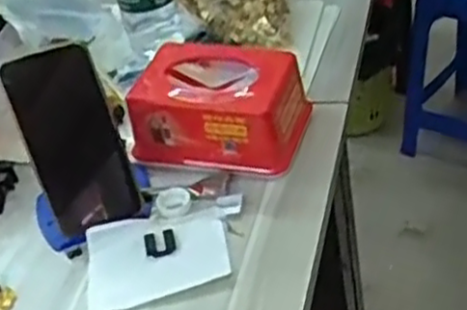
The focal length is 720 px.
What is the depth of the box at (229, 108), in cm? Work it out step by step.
Edges: (126, 106), (311, 106)
Actual size ≈ 18.0 cm
Apparent size = 311 − 126 = 185 px
Depth = focal length × actual size / apparent size = 720 × 18.0 / 185 = 70.1 cm
